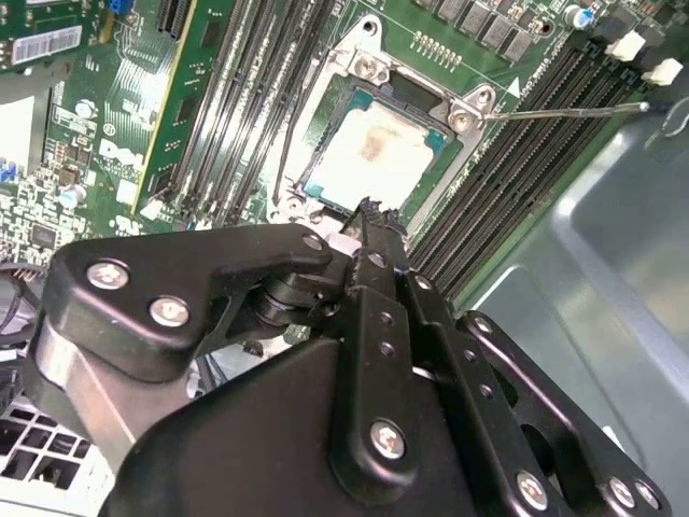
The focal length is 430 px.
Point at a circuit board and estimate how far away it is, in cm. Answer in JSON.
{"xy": [166, 134], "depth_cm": 16.1}
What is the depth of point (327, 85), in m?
0.176
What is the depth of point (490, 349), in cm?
11.0
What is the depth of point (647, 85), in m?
0.166
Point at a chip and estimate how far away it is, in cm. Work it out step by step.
Pixel: (44, 237)
Edges: (31, 233), (56, 239)
Size in the image = √((56 - 31)² + (239 - 233)²) = 26 px
Physical size ≈ 1.2 cm
Depth = focal length · physical size / size in the image = 430 · 1.2 / 26 = 19.8 cm
